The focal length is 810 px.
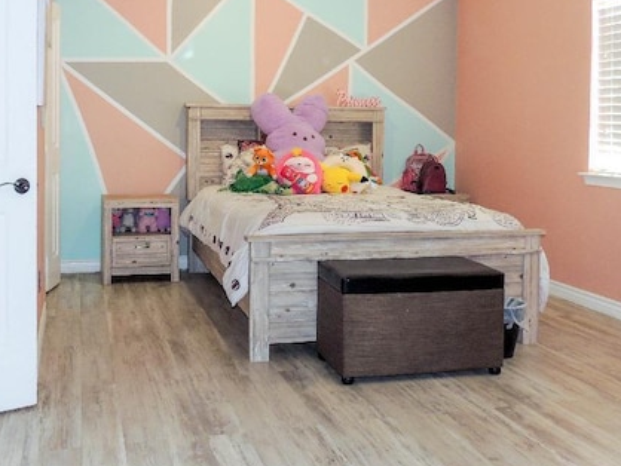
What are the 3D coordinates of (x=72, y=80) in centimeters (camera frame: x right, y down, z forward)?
(-174, -111, 593)

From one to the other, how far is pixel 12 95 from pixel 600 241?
3.56 metres

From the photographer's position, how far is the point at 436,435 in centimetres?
294

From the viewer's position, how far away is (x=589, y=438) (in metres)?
2.93

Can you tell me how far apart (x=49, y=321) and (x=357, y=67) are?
10.7 ft

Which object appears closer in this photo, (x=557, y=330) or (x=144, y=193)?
(x=557, y=330)

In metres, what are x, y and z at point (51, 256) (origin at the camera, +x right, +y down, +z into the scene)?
(-1.72, 0.15, 5.42)

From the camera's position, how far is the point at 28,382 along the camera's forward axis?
312cm

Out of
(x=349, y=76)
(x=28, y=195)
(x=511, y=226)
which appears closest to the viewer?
(x=28, y=195)

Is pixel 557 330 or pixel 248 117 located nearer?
pixel 557 330

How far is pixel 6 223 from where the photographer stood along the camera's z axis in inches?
119

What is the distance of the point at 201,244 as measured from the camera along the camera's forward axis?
574cm

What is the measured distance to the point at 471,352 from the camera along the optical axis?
360 cm

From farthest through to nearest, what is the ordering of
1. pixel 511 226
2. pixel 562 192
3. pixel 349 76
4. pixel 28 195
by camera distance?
pixel 349 76 > pixel 562 192 > pixel 511 226 > pixel 28 195

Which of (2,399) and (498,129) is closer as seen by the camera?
(2,399)

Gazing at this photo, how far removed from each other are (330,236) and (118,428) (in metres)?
1.38

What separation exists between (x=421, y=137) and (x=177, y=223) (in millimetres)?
2222

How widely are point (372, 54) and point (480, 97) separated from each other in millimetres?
941

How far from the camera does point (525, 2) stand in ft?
18.8

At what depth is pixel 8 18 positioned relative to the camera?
2.96 m

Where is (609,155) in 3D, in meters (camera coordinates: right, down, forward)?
(1.83, -0.48, 4.97)

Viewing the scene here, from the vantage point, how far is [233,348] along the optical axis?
4113 millimetres

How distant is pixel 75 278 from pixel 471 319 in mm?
3350
